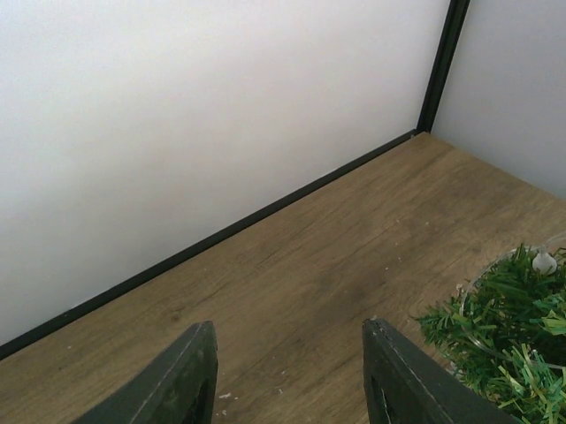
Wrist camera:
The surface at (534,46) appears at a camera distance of 67 centimeters.
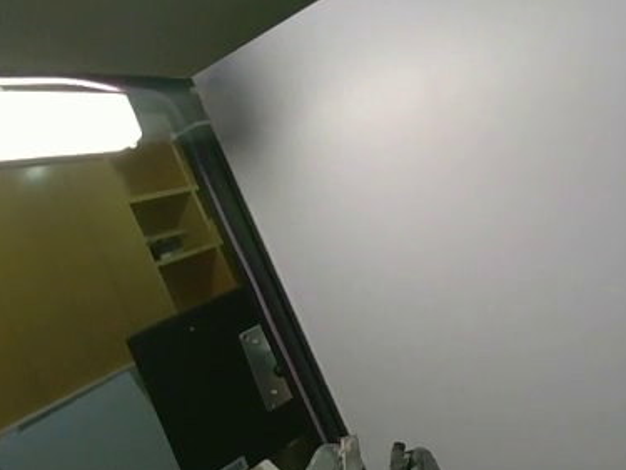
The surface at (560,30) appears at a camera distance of 55 centimeters.
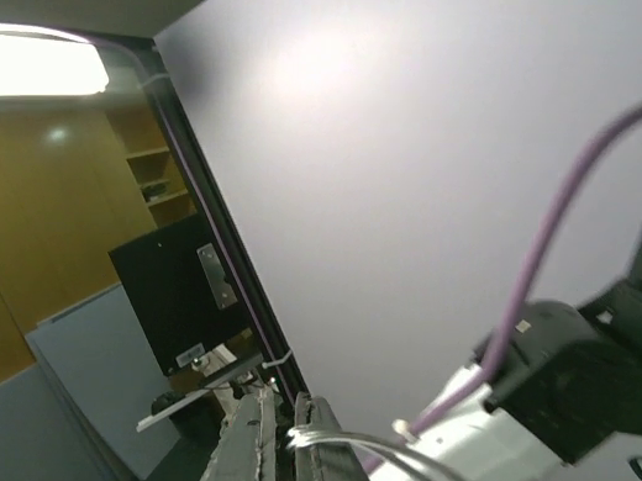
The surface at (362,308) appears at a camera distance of 63 centimeters.
